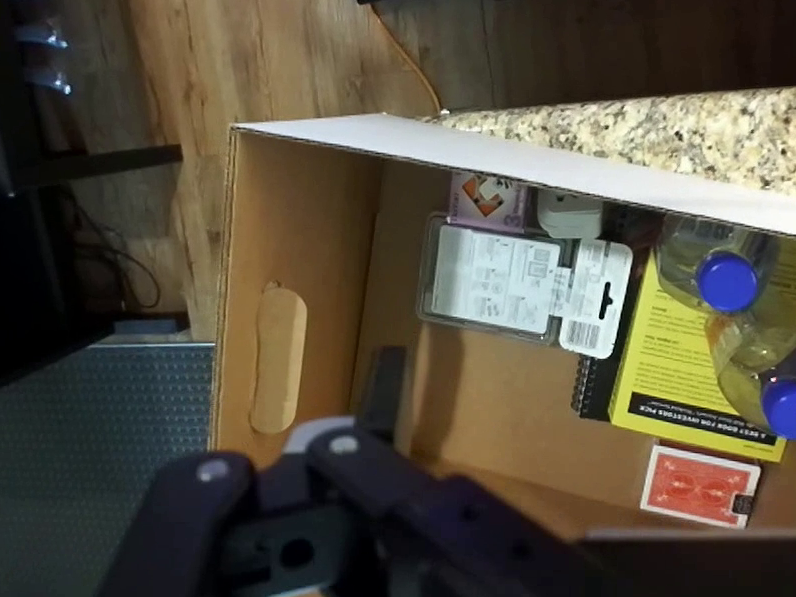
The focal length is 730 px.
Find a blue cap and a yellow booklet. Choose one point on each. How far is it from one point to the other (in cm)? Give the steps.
Blue cap: pixel (724, 274), depth: about 39.5 cm
Yellow booklet: pixel (670, 404), depth: about 60.5 cm
Offset across the image: about 10.1 cm
Depth offset = 60.5 - 39.5 = 21.0 cm
Total distance = sqrt(offset across the image^2 + depth offset^2) = sqrt(10.1^2 + 21.0^2) = 23.3 cm
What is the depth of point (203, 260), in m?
1.66
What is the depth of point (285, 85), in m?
1.51
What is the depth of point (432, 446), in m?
0.70
